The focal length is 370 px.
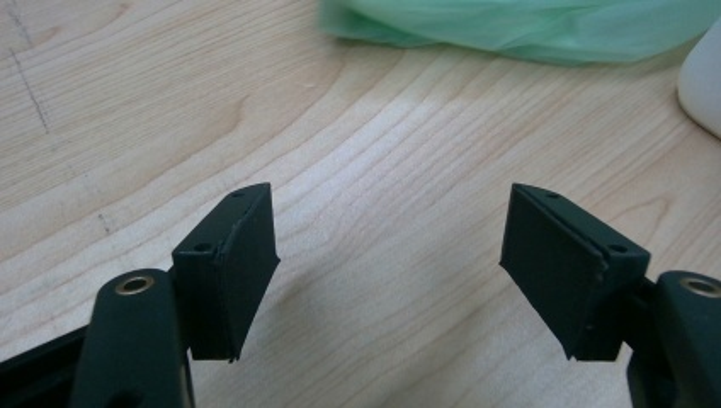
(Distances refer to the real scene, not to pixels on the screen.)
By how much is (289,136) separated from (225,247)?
0.082m

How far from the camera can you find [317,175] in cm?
13.4

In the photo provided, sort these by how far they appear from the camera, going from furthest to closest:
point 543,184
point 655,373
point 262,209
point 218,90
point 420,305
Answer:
point 218,90 → point 543,184 → point 420,305 → point 262,209 → point 655,373

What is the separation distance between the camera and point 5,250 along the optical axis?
11.8 cm

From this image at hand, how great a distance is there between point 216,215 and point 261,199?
0.038 feet

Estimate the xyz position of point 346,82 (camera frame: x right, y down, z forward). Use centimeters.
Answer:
(-0.6, -5.2, 15.8)

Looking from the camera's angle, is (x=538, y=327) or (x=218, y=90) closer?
(x=538, y=327)

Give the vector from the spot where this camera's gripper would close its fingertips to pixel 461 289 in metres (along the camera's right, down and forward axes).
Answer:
(0.021, 0.019, 0.000)

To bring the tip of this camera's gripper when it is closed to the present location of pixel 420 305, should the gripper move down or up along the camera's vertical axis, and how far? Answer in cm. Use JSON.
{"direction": "down", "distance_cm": 2.3}

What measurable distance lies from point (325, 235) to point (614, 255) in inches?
3.16

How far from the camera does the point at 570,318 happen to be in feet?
0.246

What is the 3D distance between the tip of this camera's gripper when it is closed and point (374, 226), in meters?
0.011

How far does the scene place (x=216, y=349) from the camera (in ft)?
0.231

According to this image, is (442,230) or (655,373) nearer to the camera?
(655,373)

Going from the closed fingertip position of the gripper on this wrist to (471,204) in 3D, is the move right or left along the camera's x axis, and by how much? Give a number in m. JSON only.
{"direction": "right", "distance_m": 0.029}

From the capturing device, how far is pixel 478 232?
4.85 inches

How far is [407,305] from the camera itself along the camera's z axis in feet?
0.364

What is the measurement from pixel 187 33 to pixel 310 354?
6.22 inches

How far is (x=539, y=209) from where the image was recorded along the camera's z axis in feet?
0.278

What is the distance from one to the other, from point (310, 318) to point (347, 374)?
1.9 centimetres

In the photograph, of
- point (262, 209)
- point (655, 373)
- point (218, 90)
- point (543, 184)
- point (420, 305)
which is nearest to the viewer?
point (655, 373)

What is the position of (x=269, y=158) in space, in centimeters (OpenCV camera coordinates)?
(-3.4, -1.7, 13.8)

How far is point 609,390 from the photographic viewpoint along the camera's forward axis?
0.326ft

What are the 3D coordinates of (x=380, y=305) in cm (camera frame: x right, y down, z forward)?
(0.6, 3.0, 11.1)

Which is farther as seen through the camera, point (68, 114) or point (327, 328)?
point (68, 114)

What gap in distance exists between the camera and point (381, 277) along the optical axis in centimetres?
11.5

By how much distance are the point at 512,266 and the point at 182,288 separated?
3.32 inches
